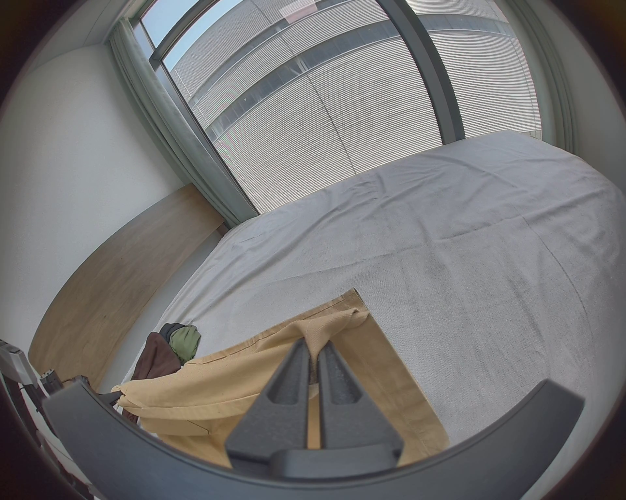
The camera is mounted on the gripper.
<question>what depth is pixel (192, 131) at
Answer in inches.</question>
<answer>31.5</answer>
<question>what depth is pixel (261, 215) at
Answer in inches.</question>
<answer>42.6</answer>
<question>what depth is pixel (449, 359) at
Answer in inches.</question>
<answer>5.3</answer>
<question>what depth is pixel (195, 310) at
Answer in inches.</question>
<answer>20.2</answer>
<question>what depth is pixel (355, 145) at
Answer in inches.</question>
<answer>33.2</answer>
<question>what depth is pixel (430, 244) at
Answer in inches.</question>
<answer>10.7</answer>
